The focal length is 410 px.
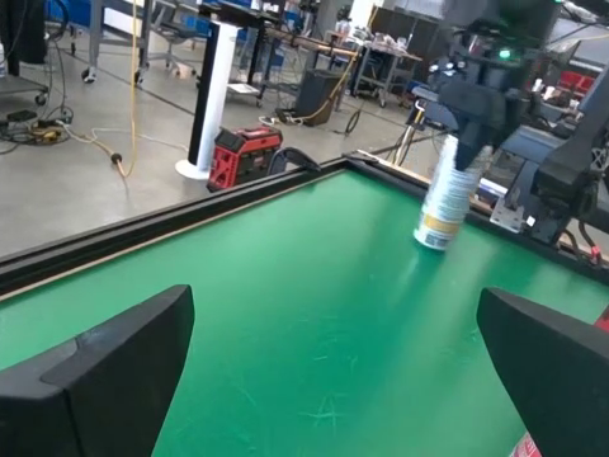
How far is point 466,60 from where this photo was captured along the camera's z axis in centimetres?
45.0

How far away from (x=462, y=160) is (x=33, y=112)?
9.799 ft

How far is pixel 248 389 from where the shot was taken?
28.9 centimetres

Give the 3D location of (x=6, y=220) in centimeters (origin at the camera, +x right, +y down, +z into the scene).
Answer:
(-123.5, -3.4, 167.6)

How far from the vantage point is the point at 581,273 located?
64.9 centimetres

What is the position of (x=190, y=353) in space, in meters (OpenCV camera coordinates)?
(-0.084, 0.093, 0.302)

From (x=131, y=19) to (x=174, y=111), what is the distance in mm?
892

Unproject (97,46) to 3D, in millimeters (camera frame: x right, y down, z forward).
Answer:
(-1771, -1554, 3474)

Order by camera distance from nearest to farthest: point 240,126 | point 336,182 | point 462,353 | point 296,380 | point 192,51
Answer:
point 296,380
point 462,353
point 336,182
point 240,126
point 192,51

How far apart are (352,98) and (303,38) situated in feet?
3.925

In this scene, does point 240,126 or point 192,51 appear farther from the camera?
point 192,51

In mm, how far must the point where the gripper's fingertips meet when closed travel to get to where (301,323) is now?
265

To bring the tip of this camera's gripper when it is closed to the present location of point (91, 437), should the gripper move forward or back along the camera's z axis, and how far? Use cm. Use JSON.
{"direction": "back", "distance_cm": 4.7}

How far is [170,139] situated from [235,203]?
2683mm

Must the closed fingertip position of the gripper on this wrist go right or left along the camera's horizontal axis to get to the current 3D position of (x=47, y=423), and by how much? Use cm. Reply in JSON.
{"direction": "left", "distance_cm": 4.3}

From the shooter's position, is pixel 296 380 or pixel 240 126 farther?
pixel 240 126

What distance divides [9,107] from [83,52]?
4.537ft

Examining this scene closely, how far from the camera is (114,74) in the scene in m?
3.909

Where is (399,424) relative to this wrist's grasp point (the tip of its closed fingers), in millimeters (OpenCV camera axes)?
(60, 123, 189)

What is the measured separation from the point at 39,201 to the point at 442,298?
1966mm

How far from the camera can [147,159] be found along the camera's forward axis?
257.8 cm

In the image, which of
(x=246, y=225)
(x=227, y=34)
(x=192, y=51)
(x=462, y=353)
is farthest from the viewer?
(x=192, y=51)

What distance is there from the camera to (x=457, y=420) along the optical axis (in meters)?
0.316

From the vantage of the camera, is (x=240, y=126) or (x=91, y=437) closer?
(x=91, y=437)

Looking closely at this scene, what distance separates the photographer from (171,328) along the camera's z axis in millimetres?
90

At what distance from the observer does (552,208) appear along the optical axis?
25.69 inches

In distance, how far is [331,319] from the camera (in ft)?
1.261
